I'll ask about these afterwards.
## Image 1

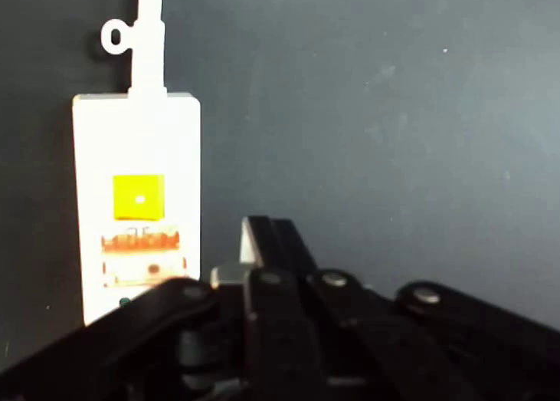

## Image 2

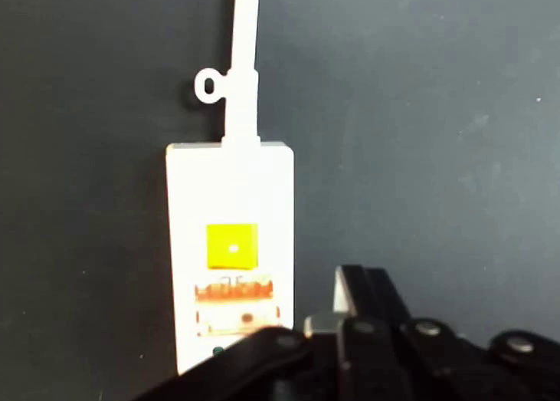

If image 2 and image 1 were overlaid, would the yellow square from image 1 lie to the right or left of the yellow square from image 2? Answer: left
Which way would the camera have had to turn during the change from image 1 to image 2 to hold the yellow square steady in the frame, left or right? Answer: right
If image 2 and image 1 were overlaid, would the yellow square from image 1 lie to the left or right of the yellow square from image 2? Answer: left
